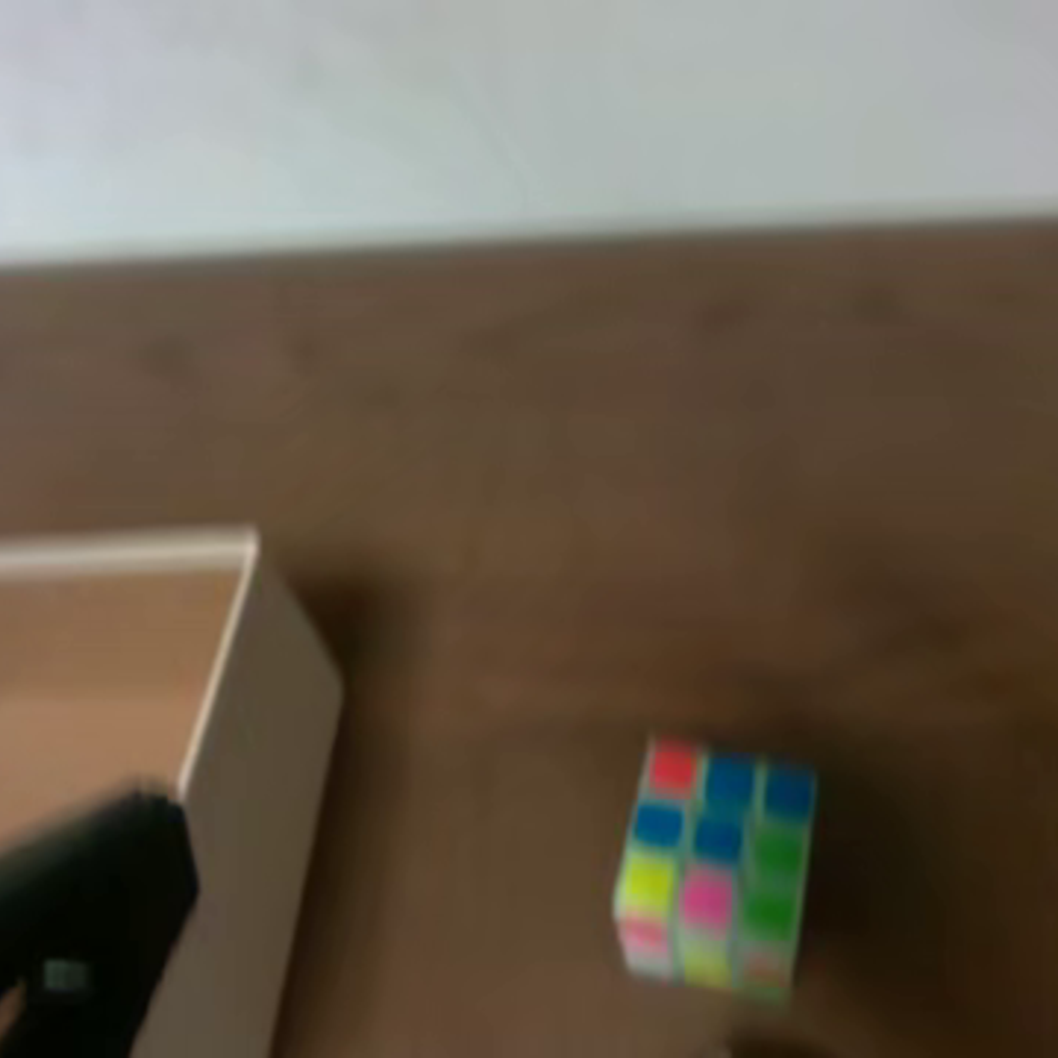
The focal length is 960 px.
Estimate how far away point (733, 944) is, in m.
0.281
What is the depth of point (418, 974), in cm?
32.8
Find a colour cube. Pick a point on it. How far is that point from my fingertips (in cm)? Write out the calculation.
Where the fingertips would meet: pixel (626, 875), depth ≈ 9.5 cm
Colour cube: pixel (712, 871), depth ≈ 28.8 cm
Ahead = object depth - fingertip depth = 28.8 - 9.5 = 19.3 cm
Right of the fingertips ≈ 2.6 cm
Down from the fingertips ≈ 7.0 cm
Total distance = √(ahead² + right² + down²) = √(19.3² + 2.6² + 7.0²) = 20.7 cm
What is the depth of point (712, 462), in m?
0.473
